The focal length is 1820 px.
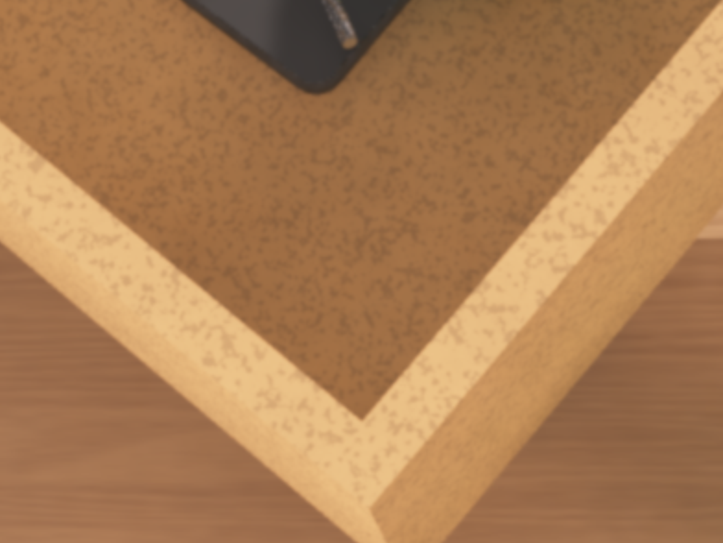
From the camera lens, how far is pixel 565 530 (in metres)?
0.565

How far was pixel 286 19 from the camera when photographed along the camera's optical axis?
606mm

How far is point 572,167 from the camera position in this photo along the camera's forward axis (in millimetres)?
593

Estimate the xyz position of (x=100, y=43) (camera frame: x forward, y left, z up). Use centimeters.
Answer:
(61.7, 8.8, 7.6)

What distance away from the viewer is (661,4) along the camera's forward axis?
606 millimetres

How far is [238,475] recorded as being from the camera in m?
0.577

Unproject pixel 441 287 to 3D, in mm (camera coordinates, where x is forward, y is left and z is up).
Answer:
(586, -26, -5)

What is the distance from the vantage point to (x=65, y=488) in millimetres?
580

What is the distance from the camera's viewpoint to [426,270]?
1.928ft

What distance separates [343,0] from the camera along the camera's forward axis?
1.987ft

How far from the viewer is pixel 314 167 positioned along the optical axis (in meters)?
0.600
